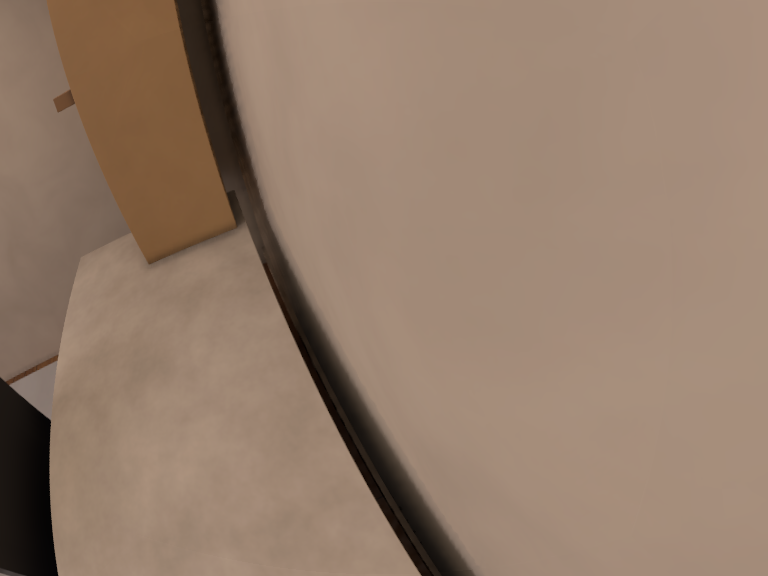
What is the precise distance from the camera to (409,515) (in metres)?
0.839

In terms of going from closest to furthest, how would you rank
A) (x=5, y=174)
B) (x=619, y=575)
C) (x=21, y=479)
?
1. (x=619, y=575)
2. (x=21, y=479)
3. (x=5, y=174)

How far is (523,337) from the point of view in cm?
14.3

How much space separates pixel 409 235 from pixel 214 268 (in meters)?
0.828

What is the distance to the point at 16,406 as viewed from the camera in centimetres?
51.2

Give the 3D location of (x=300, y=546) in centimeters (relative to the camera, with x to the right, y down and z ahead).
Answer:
(-12.3, 38.1, 43.4)

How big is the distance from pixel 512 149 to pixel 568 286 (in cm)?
4.8

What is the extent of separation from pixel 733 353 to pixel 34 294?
2.437 meters

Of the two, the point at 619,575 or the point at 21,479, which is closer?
the point at 619,575

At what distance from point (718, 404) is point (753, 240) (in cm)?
4.6

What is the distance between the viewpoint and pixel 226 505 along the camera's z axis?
18.76 inches

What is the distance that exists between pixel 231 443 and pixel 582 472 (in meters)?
0.585

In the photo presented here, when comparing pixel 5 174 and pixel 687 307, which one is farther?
pixel 5 174

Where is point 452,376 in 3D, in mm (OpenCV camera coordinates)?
(44, 57, 228)

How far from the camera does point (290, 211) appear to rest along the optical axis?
1.949 feet

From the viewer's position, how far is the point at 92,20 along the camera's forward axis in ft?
1.535

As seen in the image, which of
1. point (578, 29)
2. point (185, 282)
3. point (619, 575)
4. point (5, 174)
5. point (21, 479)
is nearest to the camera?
point (578, 29)

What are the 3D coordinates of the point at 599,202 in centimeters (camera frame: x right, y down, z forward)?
(5.9, -2.3, 8.6)

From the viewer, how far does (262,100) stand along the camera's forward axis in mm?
477

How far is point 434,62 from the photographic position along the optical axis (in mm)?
122

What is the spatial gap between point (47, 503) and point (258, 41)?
1009 mm

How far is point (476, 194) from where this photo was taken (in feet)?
0.447

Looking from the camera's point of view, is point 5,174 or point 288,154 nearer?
point 288,154
